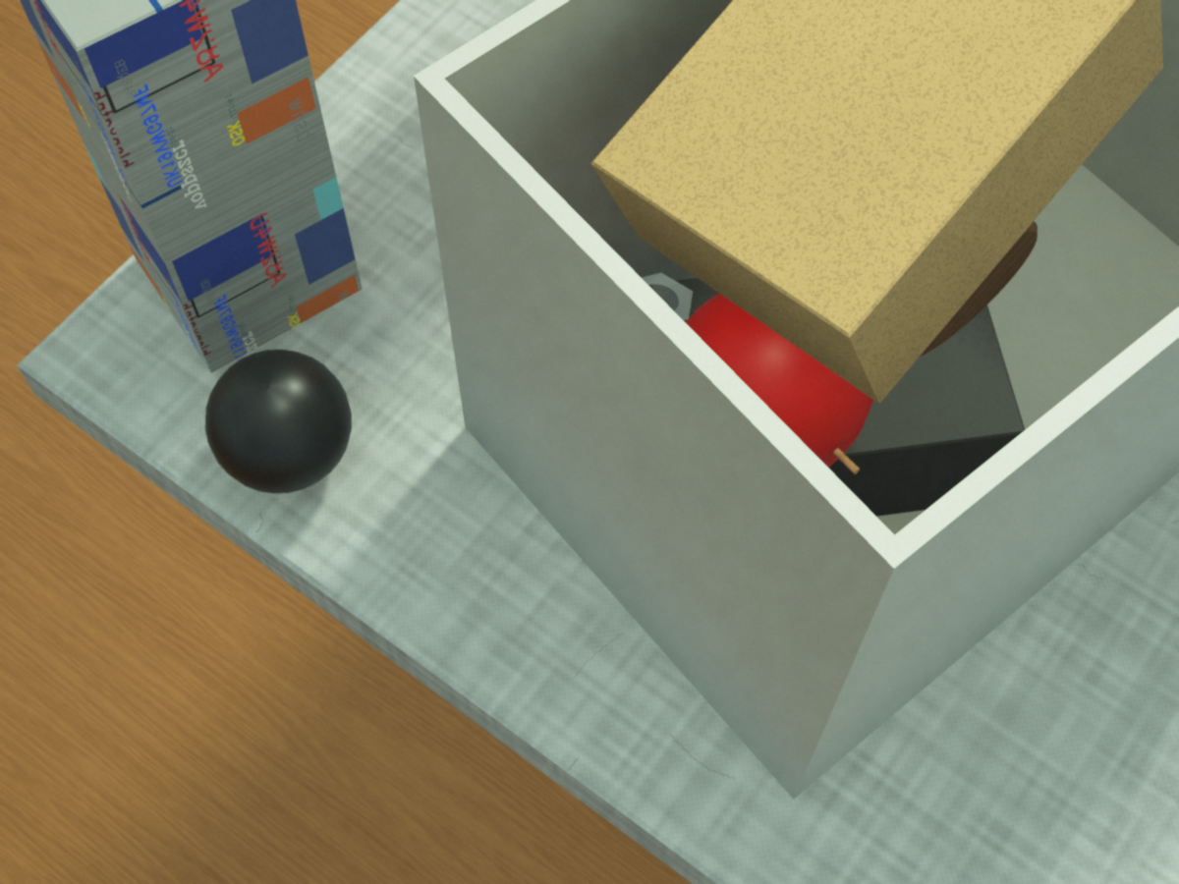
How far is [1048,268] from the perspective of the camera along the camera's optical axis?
698 mm

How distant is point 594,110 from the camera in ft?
1.769

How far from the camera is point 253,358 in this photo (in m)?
0.622

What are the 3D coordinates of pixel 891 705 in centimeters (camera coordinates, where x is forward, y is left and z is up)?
(58.7, -11.0, -9.6)

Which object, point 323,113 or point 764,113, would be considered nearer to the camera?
point 764,113

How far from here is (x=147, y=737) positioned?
1383mm

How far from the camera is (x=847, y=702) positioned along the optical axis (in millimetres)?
510

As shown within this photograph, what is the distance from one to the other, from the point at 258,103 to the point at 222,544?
3.114 ft

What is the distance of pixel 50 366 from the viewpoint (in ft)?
2.227

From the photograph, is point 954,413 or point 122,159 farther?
point 954,413

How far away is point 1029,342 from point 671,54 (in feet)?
0.741

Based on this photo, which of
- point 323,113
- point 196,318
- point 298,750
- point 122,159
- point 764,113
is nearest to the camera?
point 764,113

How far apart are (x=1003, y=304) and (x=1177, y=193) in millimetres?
86

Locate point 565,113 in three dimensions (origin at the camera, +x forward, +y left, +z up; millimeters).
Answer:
(528, 8, 107)

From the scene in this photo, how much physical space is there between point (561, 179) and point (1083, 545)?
0.810ft

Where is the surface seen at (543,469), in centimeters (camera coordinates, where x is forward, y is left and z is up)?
(60.7, 1.7, -1.1)

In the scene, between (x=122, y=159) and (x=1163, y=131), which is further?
(x=1163, y=131)

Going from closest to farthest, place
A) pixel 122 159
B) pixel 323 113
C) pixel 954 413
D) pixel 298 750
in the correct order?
1. pixel 122 159
2. pixel 954 413
3. pixel 323 113
4. pixel 298 750

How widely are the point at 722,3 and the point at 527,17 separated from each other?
0.092m

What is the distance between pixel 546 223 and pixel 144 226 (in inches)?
8.25

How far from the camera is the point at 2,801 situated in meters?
1.358

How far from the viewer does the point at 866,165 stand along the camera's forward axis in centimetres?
45.3

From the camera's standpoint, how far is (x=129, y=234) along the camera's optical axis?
0.667 metres
